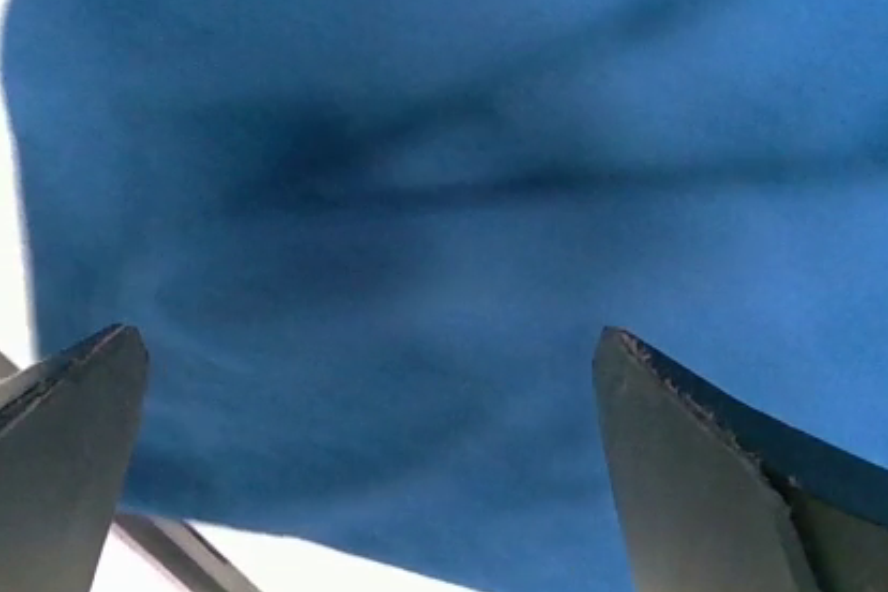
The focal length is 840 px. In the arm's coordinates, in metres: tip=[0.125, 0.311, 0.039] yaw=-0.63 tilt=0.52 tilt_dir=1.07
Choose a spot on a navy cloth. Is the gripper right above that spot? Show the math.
Navy cloth: at (438, 52)
Spot straight below the gripper: (382, 290)
Offset right in the picture ≈ 0.010 m
Offset up in the picture ≈ 0.048 m
Picture right, in the arm's axes = (cos(yaw), sin(yaw)) = (cos(-0.63), sin(-0.63)) = (0.808, -0.589)
Picture up, in the arm's axes = (-sin(yaw), cos(yaw)) = (0.589, 0.808)
Move = offset right × picture right + offset up × picture up = 0.010 × (0.808, -0.589) + 0.048 × (0.589, 0.808) = (0.036, 0.033) m
Target = tip + move = (0.125, 0.311) + (0.036, 0.033) = (0.161, 0.344) m
Distance to move = √(0.036² + 0.033²) = 0.049 m
Lined up (within 0.02 m)? 0.049 ≥ 0.02, so no
